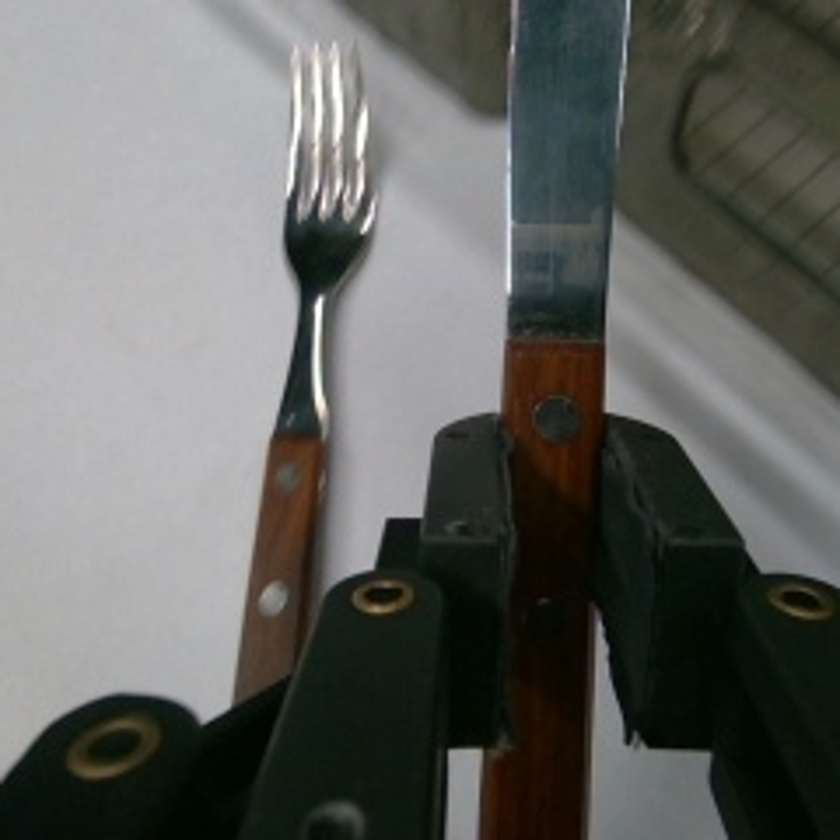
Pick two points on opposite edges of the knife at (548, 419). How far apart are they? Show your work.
Physical size ~ 1.1 cm
Edges: (503, 417), (601, 422)
Size in pixels = sqrt((601 - 503)**2 + (422 - 417)**2) = 98 px
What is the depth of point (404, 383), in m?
0.18
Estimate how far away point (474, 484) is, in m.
0.08
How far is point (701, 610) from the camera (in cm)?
7.1
